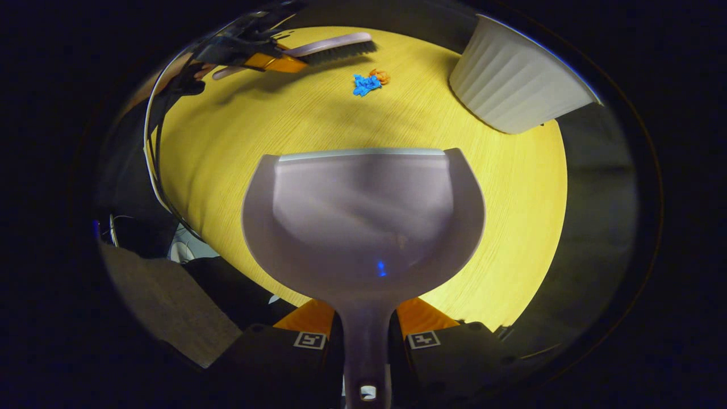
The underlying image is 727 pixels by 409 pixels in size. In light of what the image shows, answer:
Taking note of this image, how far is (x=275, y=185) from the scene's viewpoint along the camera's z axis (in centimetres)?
17.8

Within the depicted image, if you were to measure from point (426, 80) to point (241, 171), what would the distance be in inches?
14.07

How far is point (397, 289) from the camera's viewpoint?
124 millimetres

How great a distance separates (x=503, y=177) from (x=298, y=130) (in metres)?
0.322

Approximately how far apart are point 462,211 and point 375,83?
24.6cm

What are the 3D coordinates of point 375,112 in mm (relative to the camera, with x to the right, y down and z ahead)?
(16, -159, 229)

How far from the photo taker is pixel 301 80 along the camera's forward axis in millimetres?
235

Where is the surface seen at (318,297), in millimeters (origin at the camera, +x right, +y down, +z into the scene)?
(-33, 70, 111)

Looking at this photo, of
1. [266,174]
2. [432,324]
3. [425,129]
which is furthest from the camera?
[425,129]

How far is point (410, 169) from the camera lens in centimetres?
18.0

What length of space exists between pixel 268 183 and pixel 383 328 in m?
0.178

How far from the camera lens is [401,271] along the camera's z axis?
154mm

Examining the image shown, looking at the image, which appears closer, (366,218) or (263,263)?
(263,263)

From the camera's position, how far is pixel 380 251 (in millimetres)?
164

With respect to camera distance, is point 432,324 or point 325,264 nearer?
point 432,324

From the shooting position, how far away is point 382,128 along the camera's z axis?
22.7 cm

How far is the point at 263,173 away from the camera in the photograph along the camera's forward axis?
0.534 ft

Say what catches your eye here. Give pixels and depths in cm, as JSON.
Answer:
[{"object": "dustpan", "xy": [363, 221], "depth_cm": 17.4}]
